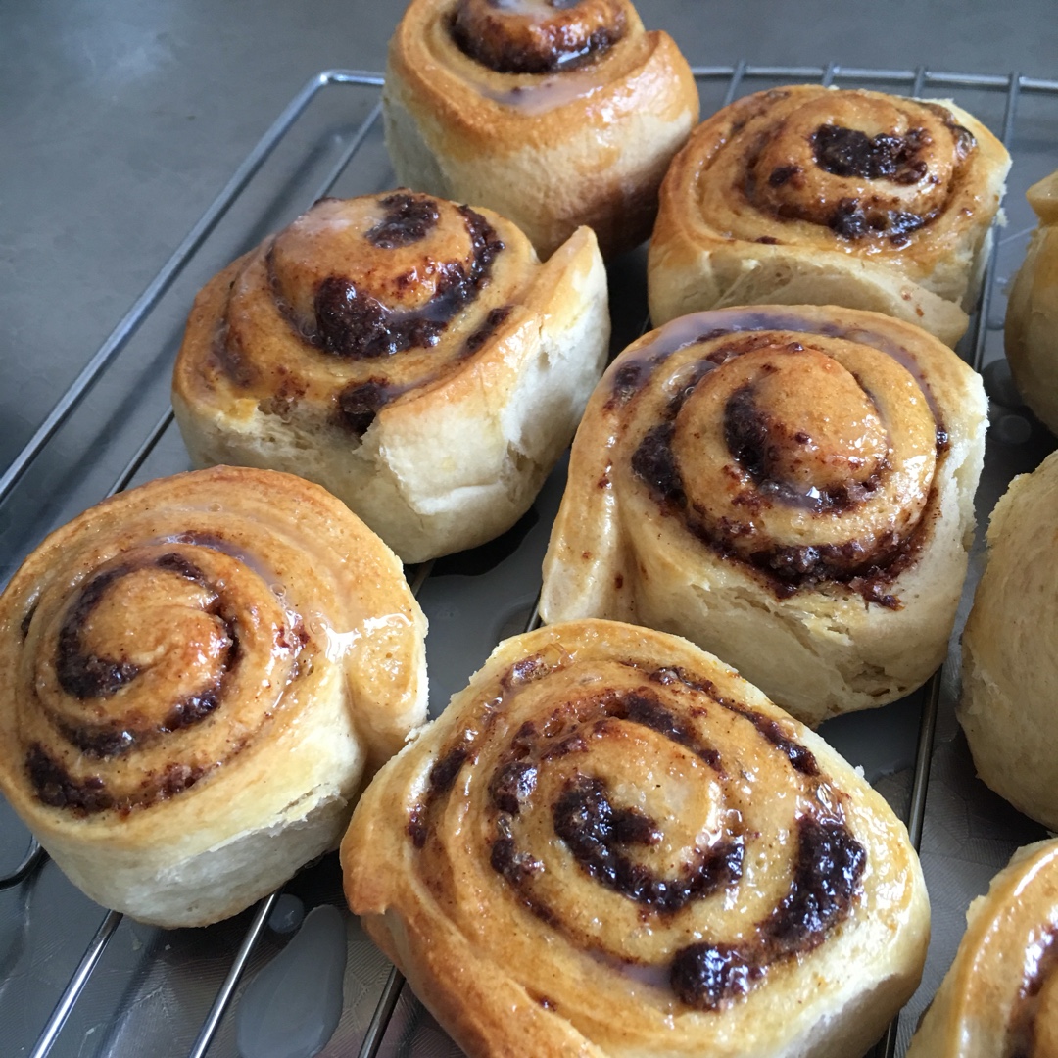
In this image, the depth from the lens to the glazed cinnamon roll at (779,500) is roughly 269 mm.
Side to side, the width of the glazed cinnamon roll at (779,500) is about 68 mm.
